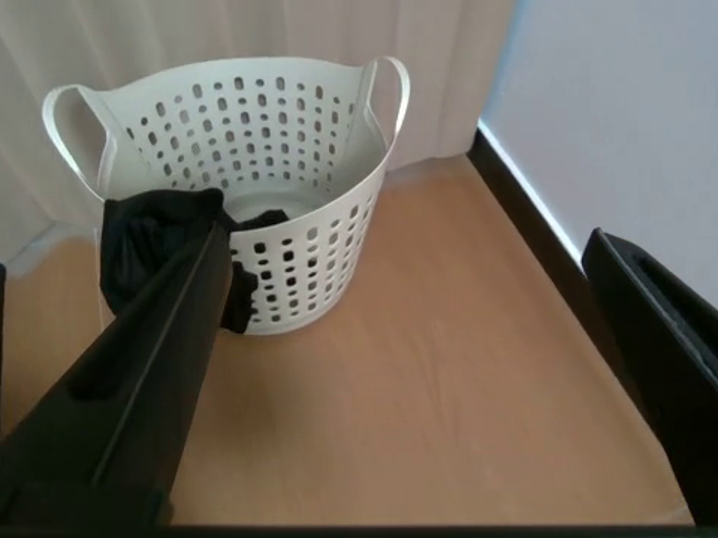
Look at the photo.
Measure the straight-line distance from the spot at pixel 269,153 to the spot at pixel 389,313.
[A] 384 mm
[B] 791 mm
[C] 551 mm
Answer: [A]
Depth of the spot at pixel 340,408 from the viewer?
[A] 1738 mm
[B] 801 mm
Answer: [B]
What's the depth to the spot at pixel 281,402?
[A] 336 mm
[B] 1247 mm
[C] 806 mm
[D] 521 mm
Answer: [C]
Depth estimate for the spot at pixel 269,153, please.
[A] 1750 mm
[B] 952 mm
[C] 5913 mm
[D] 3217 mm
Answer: [B]
